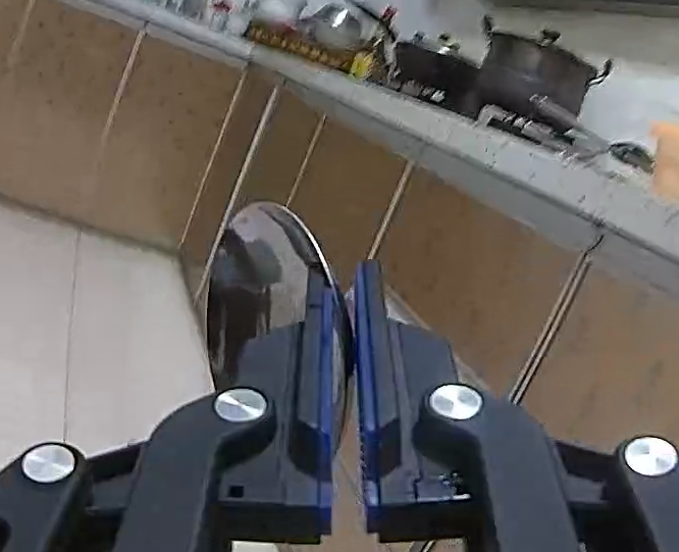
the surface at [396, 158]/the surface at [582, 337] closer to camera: The surface at [582, 337].
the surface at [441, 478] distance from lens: 0.08 meters.
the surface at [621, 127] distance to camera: 1.25 meters.
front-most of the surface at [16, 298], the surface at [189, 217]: The surface at [16, 298].
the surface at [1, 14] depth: 1.63 meters.
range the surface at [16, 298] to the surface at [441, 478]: 1.59 meters.
